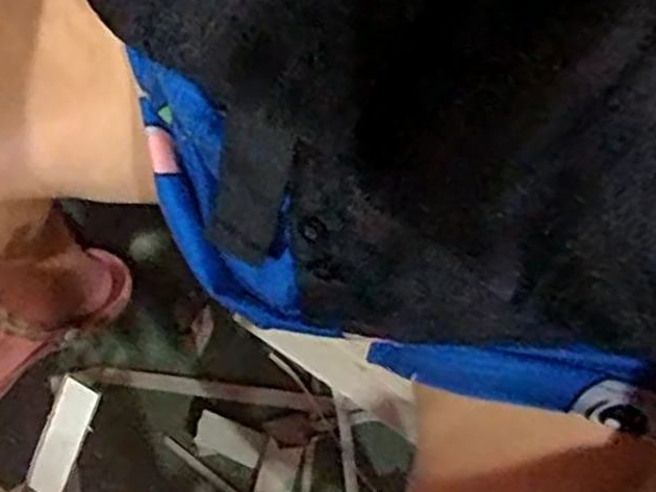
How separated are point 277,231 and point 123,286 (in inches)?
16.86

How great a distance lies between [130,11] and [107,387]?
503mm

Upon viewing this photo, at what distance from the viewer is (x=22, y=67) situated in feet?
1.172

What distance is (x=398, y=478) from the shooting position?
0.717 m

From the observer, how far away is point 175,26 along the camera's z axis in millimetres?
281

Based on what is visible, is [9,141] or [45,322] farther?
[45,322]

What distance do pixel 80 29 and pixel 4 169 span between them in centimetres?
7.9

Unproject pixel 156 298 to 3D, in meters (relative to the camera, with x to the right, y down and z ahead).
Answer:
(-0.169, 0.051, 0.751)

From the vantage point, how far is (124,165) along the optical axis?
42.4 centimetres

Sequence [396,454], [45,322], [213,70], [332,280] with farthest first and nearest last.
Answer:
[396,454], [45,322], [332,280], [213,70]

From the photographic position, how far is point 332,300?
34.9 centimetres

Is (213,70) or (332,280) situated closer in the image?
(213,70)

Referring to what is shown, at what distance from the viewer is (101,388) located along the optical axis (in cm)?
71.1

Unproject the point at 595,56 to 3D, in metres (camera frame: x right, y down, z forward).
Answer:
(0.064, -0.046, 0.215)

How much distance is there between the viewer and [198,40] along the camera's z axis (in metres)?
0.279

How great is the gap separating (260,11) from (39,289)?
42.8cm

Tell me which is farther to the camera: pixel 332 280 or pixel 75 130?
pixel 75 130

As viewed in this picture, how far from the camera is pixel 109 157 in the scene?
41.2 centimetres

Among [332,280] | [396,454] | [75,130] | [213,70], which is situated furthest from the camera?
[396,454]

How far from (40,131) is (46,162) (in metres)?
0.020

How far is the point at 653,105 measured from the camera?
20.7cm

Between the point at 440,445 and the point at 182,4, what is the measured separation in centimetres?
22.1

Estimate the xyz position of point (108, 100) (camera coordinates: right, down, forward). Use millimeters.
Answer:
(-112, -74, 392)
